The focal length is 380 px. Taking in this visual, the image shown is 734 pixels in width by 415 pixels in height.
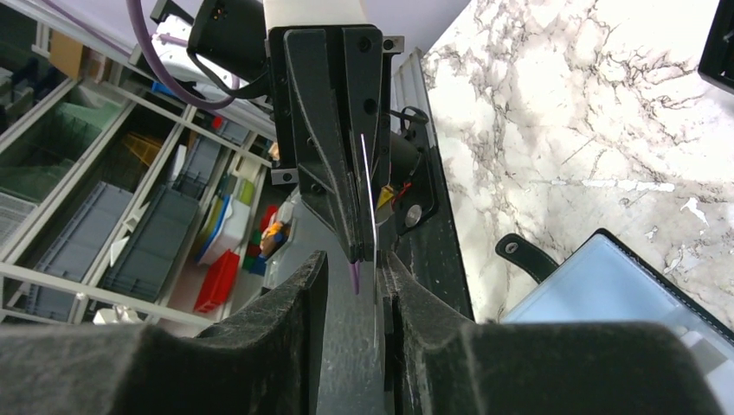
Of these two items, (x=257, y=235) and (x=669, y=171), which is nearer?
(x=669, y=171)

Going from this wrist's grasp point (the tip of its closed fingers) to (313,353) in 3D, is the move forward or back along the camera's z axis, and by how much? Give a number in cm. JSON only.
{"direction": "back", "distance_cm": 4.5}

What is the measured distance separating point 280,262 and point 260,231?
4.940ft

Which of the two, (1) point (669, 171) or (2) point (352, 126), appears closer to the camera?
(2) point (352, 126)

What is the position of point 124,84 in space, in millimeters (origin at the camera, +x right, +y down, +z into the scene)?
(-1524, -781, 2303)

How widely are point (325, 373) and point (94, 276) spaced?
70.25 inches

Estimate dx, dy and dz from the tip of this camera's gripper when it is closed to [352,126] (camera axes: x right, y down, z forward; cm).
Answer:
(-0.2, -5.9, 3.5)

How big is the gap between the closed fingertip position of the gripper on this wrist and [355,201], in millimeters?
40

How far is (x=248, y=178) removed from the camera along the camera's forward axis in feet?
8.37

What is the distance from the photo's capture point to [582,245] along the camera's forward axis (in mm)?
249

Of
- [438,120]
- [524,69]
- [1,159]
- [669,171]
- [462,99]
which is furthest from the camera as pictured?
[1,159]

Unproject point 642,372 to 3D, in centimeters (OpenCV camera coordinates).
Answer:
(2.3, 1.4, 3.1)

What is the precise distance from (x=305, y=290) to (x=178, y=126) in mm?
2736

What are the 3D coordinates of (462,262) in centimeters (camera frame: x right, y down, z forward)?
(9.1, 5.1, 36.7)

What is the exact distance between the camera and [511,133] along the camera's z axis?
38.2 cm

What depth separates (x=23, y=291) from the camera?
1.77 m

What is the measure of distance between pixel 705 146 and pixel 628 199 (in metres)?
0.05

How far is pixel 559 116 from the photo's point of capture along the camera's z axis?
0.34 meters

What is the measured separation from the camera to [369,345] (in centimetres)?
43.8

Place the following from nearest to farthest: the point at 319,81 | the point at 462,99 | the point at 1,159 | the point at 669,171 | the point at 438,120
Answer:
the point at 319,81 → the point at 669,171 → the point at 462,99 → the point at 438,120 → the point at 1,159

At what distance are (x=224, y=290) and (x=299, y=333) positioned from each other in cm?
217.3

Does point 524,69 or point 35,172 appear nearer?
point 524,69

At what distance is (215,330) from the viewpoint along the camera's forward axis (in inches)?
2.78

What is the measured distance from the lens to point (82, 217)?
74.56 inches

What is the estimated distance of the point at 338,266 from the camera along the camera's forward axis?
0.59 m

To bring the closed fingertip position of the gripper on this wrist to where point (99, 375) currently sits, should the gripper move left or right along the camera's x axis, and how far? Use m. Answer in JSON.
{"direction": "left", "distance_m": 0.016}

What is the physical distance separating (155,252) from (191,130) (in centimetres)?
99.5
